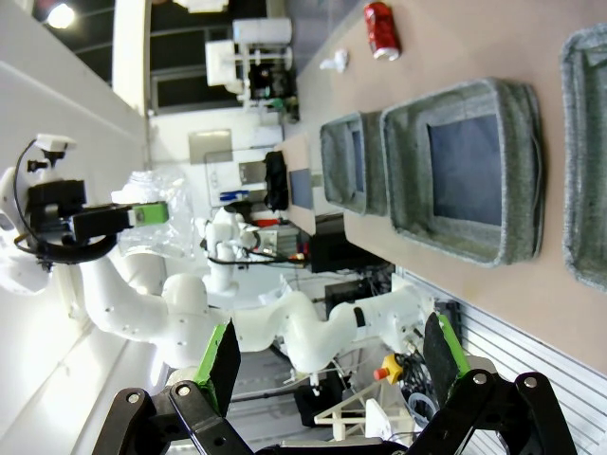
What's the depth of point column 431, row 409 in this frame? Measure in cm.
The camera is 88.2 centimetres from point column 431, row 409.

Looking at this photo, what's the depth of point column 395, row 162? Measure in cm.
About 58.5 centimetres.

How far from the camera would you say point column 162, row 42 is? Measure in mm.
5335 millimetres or so.

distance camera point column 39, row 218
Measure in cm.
About 32.8 centimetres from the camera.

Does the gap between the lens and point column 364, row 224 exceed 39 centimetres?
yes

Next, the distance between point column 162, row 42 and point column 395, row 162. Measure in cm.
Estimated: 645.3 centimetres.

